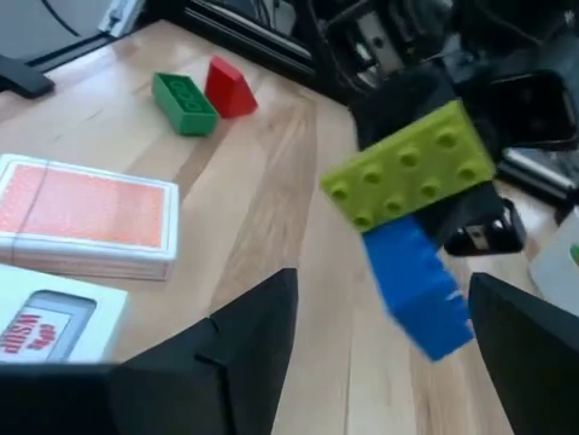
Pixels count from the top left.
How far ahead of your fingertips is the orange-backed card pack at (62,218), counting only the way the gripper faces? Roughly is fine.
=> around 9 cm
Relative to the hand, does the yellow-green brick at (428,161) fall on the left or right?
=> right
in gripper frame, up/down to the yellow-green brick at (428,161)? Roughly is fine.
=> up by 2 cm
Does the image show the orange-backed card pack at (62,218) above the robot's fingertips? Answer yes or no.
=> yes
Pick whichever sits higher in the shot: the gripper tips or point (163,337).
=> the gripper tips
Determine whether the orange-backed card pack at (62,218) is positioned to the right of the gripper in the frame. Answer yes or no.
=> no
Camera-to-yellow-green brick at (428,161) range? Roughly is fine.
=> around 15 cm
